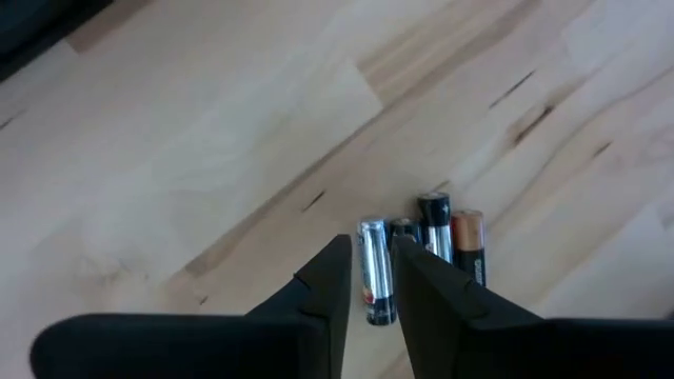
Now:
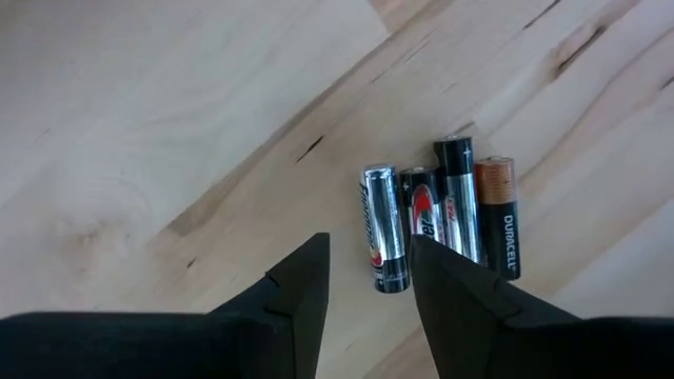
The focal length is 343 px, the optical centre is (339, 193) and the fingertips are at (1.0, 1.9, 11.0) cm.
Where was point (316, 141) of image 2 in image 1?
[319, 195]
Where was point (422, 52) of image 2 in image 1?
[410, 123]
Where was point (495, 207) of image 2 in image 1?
[467, 253]
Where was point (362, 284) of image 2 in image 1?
[357, 317]
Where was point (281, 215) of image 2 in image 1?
[287, 258]
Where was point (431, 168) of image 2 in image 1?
[415, 220]
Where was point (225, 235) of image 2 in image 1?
[236, 275]
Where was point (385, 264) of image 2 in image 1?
[377, 302]
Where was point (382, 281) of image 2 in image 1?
[374, 316]
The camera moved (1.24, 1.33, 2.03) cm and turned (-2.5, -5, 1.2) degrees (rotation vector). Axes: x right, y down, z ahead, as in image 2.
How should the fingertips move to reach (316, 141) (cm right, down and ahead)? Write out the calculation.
Match in image 1: (319, 195)
Lens distortion: small
Corrected for the turn = (319, 195) rotated by (2.5, 5, -1.2) degrees = (349, 180)
Parallax in y = 180 − 141 = 39 px
Pixels from centre = 180 − 193 = -13 px
Depth = (focal length × move down − pixels from centre × move ahead) ÷ parallax = (343 × 1.33 − (-13) × 2.03) ÷ 39 = (456.19 − (-26.39)) ÷ 39 = 482.58 ÷ 39 = 12.4 cm
Right of the camera = (x − centre x) × depth ÷ focal length = (316 − 339) × 12.4 ÷ 343 = -0.8 cm
Down from the camera = (y − centre y) × depth ÷ focal length = (141 − 193) × 12.4 ÷ 343 = -1.9 cm
From the fingertips = (right, down, depth) − fingertips = (-0.8, -1.9, 12.4) − (1.0, 1.9, 11.0) = (-1.8, -3.8, 1.4) cm
Would the fingertips close on that exact spot? no
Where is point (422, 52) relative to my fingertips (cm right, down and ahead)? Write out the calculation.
Match in image 1: (410, 123)
Lens distortion: small
Corrected for the turn = (410, 123) rotated by (2.5, 5, -1.2) degrees = (441, 104)
Parallax in y = 104 − 52 = 52 px
Pixels from centre = 104 − 193 = -89 px
Depth = (focal length × move down − pixels from centre × move ahead) ÷ parallax = (343 × 1.33 − (-89) × 2.03) ÷ 52 = (456.19 − (-180.67)) ÷ 52 = 636.86 ÷ 52 = 12.2 cm
Right of the camera = (x − centre x) × depth ÷ focal length = (422 − 339) × 12.2 ÷ 343 = 3.0 cm
Down from the camera = (y − centre y) × depth ÷ focal length = (52 − 193) × 12.2 ÷ 343 = -5.0 cm
From the fingertips = (right, down, depth) − fingertips = (3.0, -5.0, 12.2) − (1.0, 1.9, 11.0) = (2.0, -6.9, 1.2) cm
Would the fingertips close on that exact spot? no
